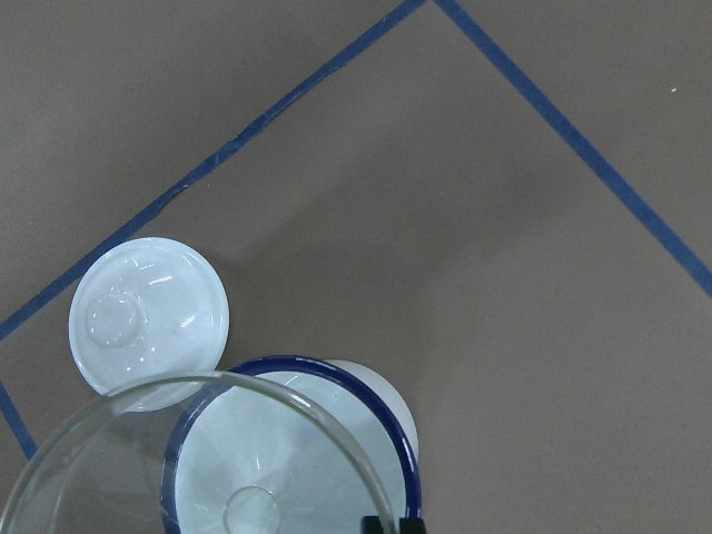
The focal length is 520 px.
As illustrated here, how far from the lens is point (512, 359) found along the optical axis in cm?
29.6

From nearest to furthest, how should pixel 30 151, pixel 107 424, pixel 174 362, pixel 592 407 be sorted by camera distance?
pixel 107 424, pixel 592 407, pixel 174 362, pixel 30 151

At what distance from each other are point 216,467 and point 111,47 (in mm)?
315

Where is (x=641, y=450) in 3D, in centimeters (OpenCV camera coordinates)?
(15.5, 9.8, 27.9)

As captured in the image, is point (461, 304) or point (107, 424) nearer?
point (107, 424)

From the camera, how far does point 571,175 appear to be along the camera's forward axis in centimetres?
30.2

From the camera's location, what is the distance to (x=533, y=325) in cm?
29.6

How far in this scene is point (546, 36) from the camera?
0.315 metres

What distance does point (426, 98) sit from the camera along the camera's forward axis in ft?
1.061

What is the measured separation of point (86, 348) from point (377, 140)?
22.3cm

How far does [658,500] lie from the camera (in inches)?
10.81

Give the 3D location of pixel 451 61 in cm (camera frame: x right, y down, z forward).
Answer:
(6.0, -13.0, 32.4)

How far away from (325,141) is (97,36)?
195mm

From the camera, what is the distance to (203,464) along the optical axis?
20.5 centimetres

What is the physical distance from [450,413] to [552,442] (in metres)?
0.058

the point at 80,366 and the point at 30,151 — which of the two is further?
the point at 30,151

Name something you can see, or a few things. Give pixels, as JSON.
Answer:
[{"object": "clear funnel", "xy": [167, 444]}]

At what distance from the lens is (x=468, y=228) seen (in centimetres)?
30.9
